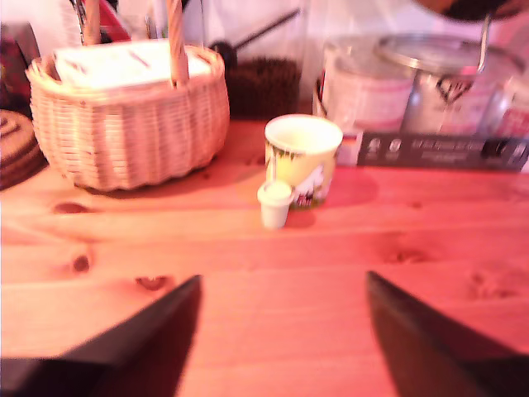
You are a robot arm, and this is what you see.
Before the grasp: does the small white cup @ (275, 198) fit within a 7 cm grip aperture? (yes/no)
Yes
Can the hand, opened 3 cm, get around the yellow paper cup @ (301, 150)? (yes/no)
No
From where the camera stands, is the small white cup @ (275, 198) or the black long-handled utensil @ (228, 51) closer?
The small white cup
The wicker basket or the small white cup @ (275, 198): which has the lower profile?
The small white cup
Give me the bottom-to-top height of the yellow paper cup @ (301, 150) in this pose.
7.8 cm
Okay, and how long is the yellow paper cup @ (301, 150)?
10.6 cm
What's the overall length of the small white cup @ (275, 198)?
4.9 cm
